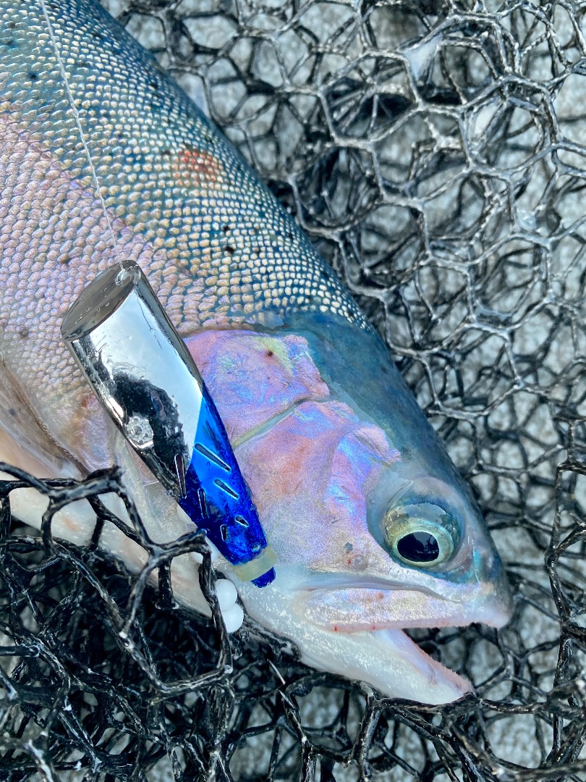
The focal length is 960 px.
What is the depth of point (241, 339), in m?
0.29
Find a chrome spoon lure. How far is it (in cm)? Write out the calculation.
Location: (166, 411)
Edges: (91, 282), (265, 585)
Span in the image = √((265 - 91)² + (585 - 282)²) = 349 px
Real span ≈ 9.0 cm
Distance from the camera = focal length · real span / span in the image = 960 · 9.0 / 349 = 24.8 cm
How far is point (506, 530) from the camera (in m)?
0.37
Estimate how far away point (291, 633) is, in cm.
28.1
